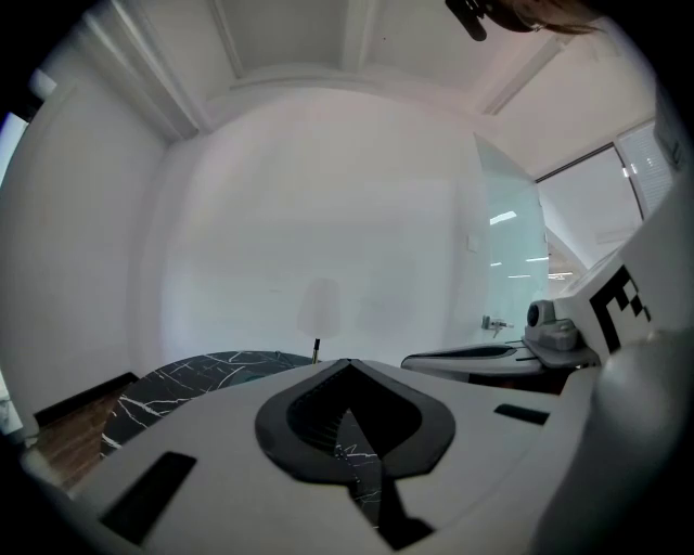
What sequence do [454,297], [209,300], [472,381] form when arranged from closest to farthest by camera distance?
[472,381]
[209,300]
[454,297]

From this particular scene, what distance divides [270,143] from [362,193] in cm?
64.9

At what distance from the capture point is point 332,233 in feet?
2.518

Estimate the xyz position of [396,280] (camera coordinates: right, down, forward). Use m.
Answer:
(0.243, 0.001, 0.787)

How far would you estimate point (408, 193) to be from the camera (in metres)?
0.806

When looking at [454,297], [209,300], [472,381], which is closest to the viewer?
[472,381]

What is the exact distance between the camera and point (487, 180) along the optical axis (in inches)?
33.47

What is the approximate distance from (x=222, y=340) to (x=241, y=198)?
0.754 meters

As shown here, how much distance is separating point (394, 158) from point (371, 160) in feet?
0.468

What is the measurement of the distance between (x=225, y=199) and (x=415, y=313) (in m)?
1.194

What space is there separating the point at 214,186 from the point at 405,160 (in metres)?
1.128

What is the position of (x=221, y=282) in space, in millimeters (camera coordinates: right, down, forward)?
(-635, 12, 710)

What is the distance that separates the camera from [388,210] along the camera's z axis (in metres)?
0.795

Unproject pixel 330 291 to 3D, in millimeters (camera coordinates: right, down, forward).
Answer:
(-50, 33, 477)

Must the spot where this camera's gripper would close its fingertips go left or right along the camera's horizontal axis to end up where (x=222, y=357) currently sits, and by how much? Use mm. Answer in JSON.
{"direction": "left", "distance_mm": 517}

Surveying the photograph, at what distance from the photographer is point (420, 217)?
2.653 feet

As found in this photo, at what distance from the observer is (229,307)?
0.710m

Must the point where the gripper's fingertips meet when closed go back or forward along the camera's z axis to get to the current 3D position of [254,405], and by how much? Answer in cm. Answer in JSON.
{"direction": "back", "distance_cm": 6.1}

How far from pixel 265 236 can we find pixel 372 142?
0.823m

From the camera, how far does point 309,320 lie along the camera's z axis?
18.17 inches

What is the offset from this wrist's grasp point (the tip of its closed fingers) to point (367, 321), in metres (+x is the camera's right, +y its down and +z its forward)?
(0.087, 0.146, 0.657)

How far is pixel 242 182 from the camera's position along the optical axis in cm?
73.4

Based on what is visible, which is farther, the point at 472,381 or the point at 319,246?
the point at 319,246

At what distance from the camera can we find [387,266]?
2.578 ft

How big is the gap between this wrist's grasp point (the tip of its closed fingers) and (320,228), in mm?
734

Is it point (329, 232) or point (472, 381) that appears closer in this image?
point (472, 381)

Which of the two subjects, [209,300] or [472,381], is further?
[209,300]
